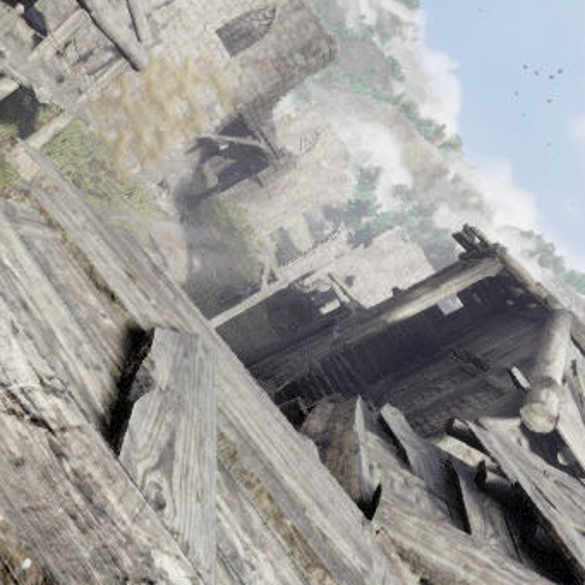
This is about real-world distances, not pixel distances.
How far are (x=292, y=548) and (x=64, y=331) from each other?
1399 mm

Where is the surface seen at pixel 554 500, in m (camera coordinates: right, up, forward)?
(2.68, -2.08, 6.68)

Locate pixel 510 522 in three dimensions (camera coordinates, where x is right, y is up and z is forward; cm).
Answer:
(207, -217, 622)

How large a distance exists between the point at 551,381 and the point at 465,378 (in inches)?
151

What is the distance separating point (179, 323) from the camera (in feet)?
11.2

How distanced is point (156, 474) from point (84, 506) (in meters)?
0.45

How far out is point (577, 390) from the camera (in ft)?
43.7

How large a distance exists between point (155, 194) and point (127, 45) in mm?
14509

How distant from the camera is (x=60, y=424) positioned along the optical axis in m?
1.53

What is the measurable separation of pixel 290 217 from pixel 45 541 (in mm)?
47392

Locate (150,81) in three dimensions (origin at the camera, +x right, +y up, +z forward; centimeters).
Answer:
(-655, 971, 2339)

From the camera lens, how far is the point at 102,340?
2.39 m

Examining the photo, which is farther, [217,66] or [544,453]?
[217,66]

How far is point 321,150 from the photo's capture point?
47.2 m

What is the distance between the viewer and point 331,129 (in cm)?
4714

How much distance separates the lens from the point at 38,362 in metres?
1.61

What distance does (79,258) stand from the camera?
9.01 feet

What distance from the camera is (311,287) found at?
120 ft

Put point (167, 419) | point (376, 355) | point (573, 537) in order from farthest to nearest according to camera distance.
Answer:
1. point (376, 355)
2. point (573, 537)
3. point (167, 419)

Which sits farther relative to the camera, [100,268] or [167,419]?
[100,268]

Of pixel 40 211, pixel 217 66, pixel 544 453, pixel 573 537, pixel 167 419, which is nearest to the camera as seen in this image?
pixel 167 419

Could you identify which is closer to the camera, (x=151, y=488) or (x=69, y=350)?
(x=151, y=488)

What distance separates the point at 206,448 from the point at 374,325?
15.0m
